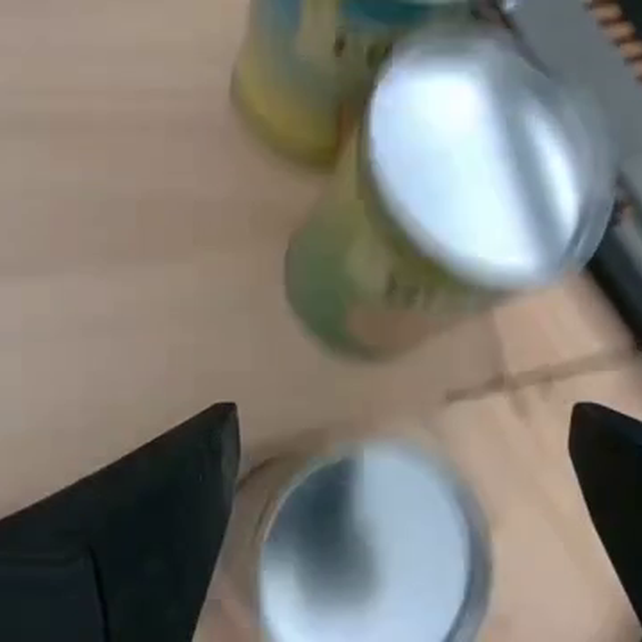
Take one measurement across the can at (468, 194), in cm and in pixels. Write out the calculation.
True size ≈ 10.7 cm
Endpoints: (382, 356), (537, 69)
Size in the image = √((537 − 382)² + (356 − 69)²) = 326 px
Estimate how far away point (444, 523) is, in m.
0.168
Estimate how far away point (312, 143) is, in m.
0.224
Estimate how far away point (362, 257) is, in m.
0.163
